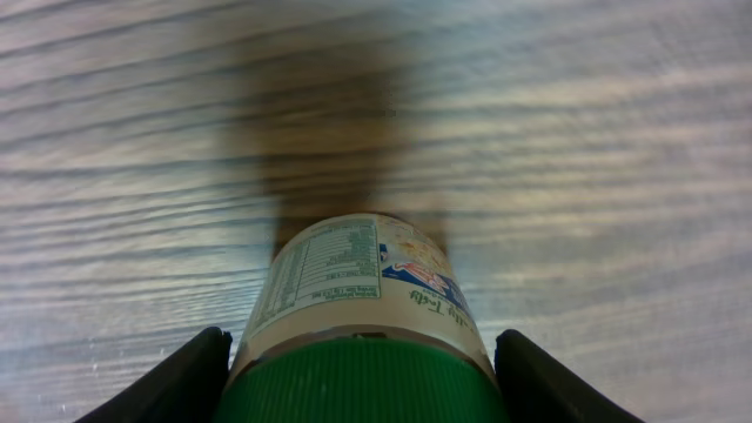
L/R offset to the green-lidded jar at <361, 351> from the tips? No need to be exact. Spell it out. Left by two millimetres.
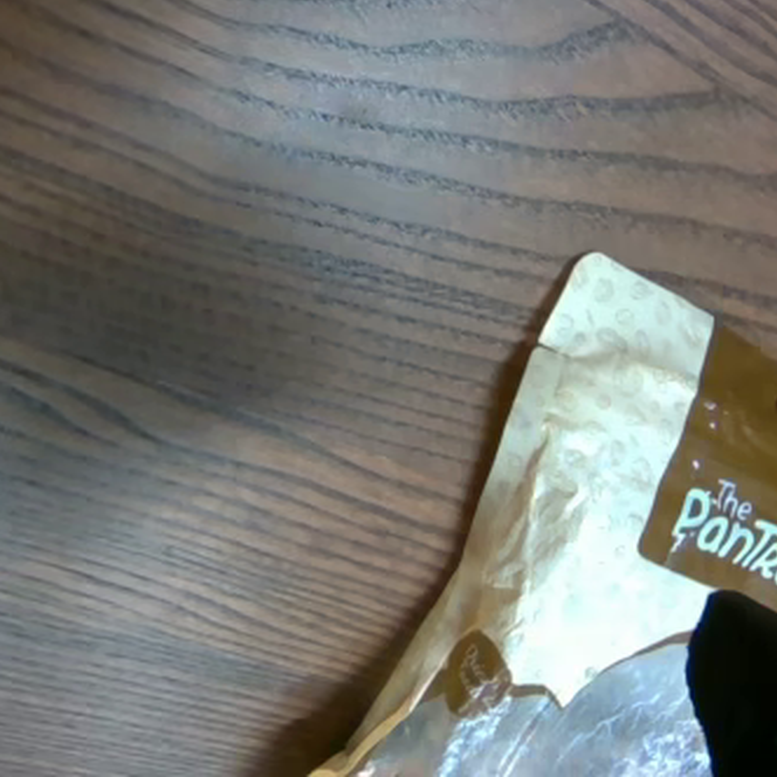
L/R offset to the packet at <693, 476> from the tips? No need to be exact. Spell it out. Right by ninety-nine millimetres.
